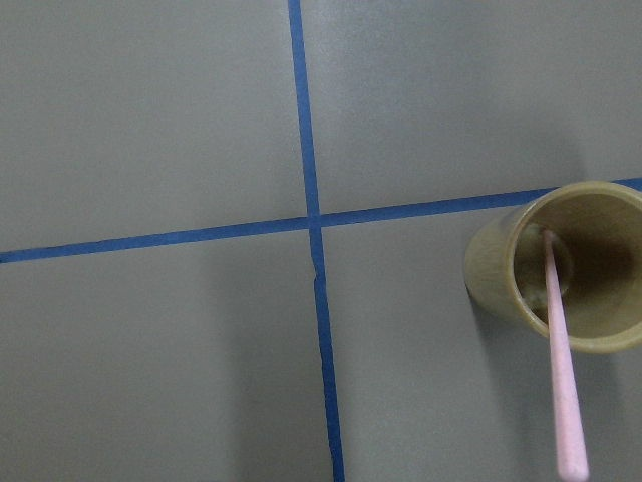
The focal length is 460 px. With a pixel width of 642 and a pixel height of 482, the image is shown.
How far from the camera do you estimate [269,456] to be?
0.368 m

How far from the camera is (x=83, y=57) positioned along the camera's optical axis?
1.334 ft

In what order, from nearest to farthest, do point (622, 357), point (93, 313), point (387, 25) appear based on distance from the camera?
point (622, 357) → point (387, 25) → point (93, 313)

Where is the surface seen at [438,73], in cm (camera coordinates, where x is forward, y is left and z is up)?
(36.4, -9.1, 13.0)

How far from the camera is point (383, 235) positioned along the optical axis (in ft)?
1.193

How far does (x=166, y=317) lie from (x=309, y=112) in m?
0.206

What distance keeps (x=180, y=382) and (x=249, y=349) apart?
0.213ft

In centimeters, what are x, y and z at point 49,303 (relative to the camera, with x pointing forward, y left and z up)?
(40.1, 23.6, -5.6)

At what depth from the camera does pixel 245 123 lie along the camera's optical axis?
384 millimetres

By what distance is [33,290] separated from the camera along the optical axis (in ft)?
1.326

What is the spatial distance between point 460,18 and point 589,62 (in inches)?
4.01

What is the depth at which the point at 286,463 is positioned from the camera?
0.366 metres

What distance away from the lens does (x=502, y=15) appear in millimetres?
359

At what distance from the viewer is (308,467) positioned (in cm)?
36.3

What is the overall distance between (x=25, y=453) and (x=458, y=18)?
51.1 centimetres

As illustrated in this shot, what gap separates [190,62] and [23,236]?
0.694 feet

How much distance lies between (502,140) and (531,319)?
179mm

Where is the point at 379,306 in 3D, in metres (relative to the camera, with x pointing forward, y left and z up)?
(0.362, -0.045, -0.052)

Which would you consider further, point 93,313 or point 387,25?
point 93,313

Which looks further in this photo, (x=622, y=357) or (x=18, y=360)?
(x=18, y=360)

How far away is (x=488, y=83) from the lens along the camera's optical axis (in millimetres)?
358

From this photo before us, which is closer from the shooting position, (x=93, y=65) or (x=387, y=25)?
(x=387, y=25)

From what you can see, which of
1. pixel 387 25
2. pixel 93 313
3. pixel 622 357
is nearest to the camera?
pixel 622 357
